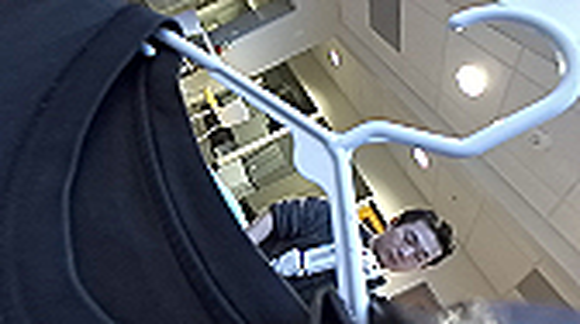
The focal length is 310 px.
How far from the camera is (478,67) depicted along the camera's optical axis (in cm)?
221.3

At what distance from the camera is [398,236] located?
114.5 centimetres

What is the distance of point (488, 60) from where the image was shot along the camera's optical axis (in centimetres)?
210.6

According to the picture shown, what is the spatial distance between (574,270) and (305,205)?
207.7 cm

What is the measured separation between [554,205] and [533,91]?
76.8 centimetres

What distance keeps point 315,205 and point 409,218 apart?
38.9 centimetres

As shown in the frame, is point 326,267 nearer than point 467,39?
Yes

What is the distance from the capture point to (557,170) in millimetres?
1891

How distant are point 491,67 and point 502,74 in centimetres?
9.4

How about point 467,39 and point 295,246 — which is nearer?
point 295,246

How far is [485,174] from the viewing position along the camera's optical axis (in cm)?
242.7

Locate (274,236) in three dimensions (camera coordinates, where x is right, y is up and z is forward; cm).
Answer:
(-3.9, -22.1, 104.2)

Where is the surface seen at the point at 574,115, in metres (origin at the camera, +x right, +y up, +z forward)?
(1.561, 0.299, 1.662)

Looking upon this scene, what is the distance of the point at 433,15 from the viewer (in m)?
2.458

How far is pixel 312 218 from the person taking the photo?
101.7cm

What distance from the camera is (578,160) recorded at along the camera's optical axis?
173.7 cm

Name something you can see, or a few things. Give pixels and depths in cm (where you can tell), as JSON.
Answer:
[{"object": "hanger", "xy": [346, 146]}, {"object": "garment", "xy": [88, 191]}, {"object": "person", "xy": [405, 243], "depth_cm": 113.0}]
